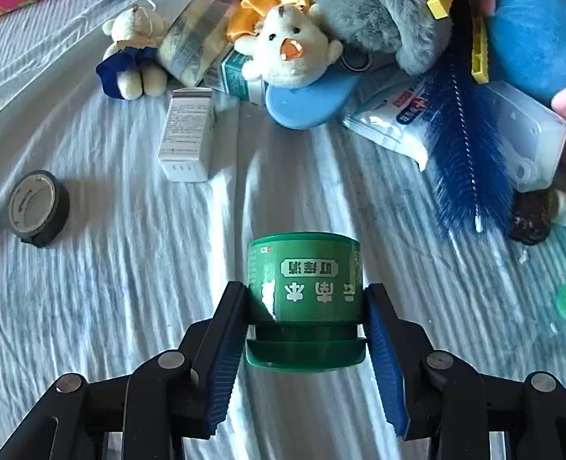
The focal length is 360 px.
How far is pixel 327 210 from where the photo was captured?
239 millimetres

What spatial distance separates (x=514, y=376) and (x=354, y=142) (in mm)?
215

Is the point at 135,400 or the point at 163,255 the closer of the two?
the point at 135,400

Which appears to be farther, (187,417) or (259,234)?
(259,234)

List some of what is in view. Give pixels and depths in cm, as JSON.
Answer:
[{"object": "green jar", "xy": [305, 296], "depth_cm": 10.5}, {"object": "cloth-covered table", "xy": [95, 313], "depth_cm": 21.2}]

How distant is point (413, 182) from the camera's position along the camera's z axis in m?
0.25

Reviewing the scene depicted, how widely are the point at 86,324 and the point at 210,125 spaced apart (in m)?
0.16

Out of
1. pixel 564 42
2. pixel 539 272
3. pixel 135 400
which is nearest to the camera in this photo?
pixel 135 400

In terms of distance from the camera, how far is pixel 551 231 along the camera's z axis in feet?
0.79

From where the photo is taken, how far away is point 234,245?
8.88 inches

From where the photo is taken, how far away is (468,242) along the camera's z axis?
235mm

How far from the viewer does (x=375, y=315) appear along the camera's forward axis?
101 mm

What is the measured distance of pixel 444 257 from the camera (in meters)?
0.23

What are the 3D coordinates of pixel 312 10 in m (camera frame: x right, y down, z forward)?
(0.018, -0.148, 0.207)

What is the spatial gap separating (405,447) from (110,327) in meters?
0.20

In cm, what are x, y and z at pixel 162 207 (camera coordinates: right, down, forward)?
(-8.4, -1.5, 23.9)

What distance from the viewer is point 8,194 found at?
0.23 metres

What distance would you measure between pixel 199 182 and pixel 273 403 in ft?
0.51
